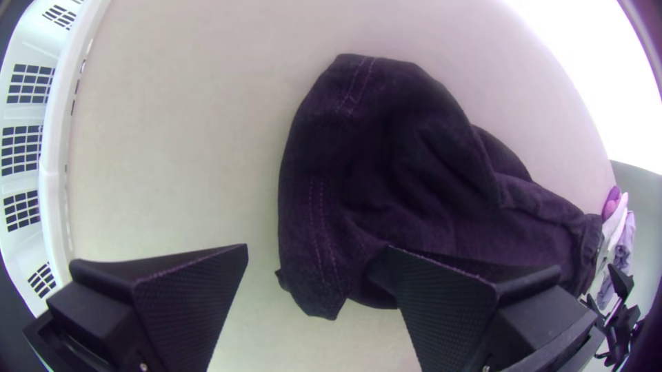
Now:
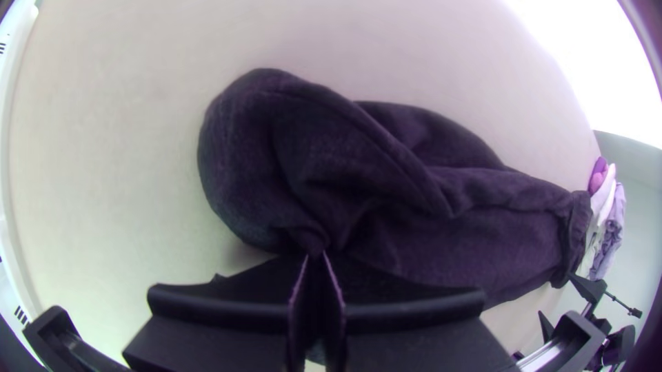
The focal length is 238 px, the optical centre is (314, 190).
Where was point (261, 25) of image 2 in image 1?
[377, 47]
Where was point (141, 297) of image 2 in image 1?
hidden
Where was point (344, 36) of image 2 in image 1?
[433, 67]
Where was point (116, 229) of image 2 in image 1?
[220, 196]
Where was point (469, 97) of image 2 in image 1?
[510, 123]
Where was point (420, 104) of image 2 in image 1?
[478, 125]
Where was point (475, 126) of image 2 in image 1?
[513, 146]
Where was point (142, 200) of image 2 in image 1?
[260, 170]
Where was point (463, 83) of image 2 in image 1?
[507, 112]
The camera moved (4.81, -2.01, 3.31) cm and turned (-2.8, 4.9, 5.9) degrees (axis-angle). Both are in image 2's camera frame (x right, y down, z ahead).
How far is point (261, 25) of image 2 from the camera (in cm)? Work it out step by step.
Same point in image 1: (377, 47)
Lens distortion: too large to triangulate
Depth by eye ≈ 9.9 cm
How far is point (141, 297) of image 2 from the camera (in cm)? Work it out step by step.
Same point in image 1: hidden, so can't triangulate
Depth by eye ≈ 11.7 cm
